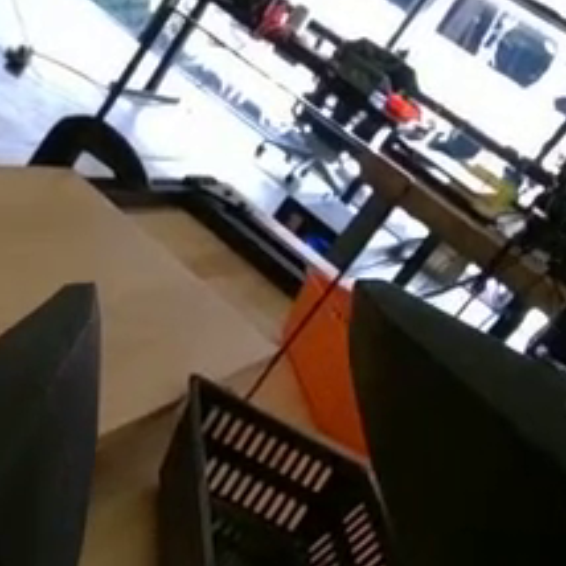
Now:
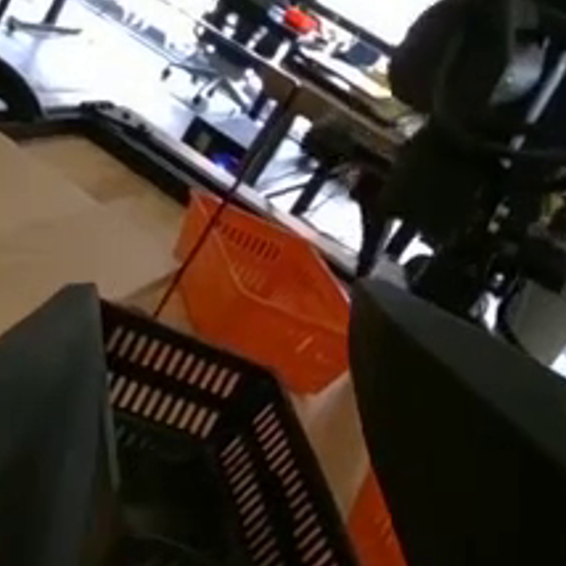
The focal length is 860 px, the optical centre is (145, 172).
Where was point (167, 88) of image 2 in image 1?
[260, 164]
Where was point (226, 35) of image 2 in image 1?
[325, 117]
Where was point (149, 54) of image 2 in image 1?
[244, 128]
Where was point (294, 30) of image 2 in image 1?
[394, 117]
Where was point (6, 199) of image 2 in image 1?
[113, 267]
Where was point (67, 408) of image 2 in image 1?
on the gripper
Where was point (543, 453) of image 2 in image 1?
on the gripper
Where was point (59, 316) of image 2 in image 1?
on the gripper
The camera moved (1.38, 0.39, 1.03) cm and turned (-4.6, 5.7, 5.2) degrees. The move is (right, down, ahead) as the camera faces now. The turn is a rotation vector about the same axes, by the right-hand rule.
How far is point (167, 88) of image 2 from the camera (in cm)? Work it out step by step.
In image 1: (260, 164)
Lens distortion: small
Without the rotation = (260, 164) rotated by (4.6, -5.7, -5.2) degrees = (170, 89)
Parallax in x = 170 − 167 = 3 px, too small to triangulate
Depth by eye ≈ 367.5 cm
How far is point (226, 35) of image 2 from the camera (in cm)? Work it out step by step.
In image 1: (325, 117)
Lens distortion: small
Without the rotation = (325, 117) rotated by (4.6, -5.7, -5.2) degrees = (230, 36)
Parallax in x = 230 − 226 = 4 px, too small to triangulate
Depth by eye ≈ 370.6 cm
